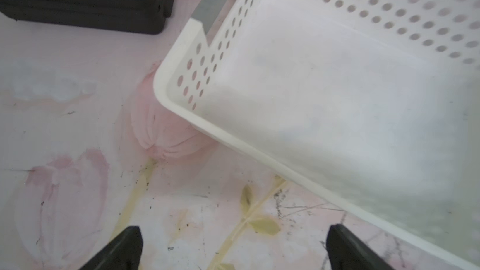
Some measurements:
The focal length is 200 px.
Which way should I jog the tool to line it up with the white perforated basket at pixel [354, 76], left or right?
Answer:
right
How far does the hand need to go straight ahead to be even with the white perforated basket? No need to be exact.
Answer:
164 mm
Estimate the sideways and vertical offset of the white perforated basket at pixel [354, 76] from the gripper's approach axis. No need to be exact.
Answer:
right by 138 mm, up by 32 mm
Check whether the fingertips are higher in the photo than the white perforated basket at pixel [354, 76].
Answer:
no
